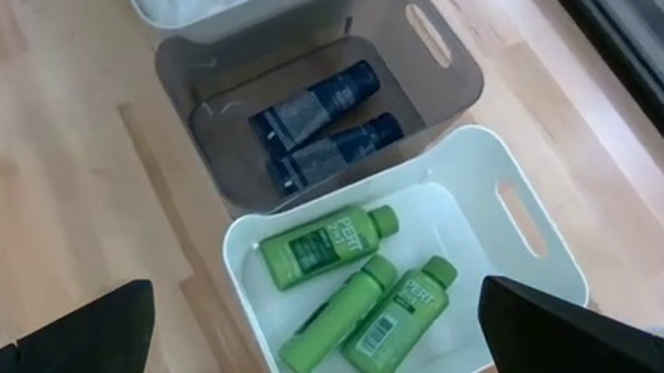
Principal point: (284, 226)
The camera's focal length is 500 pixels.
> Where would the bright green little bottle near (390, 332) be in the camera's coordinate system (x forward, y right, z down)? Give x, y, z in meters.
(0.333, 0.073, 0.074)
